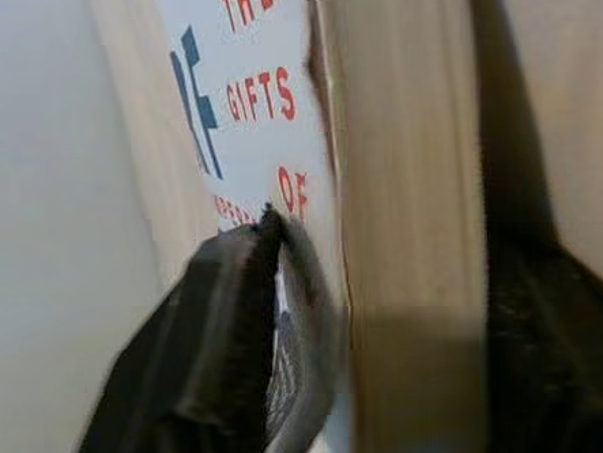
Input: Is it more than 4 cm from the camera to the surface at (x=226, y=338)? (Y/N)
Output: Y.
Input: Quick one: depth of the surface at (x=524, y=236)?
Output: Roughly 8.0 cm.
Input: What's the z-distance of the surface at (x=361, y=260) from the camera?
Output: Roughly 7.0 cm.
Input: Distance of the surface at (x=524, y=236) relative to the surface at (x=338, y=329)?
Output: Roughly 3.1 cm.
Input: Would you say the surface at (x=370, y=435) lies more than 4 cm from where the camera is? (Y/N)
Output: Y.
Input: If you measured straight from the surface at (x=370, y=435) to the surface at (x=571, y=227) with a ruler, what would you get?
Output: Roughly 4.0 cm.
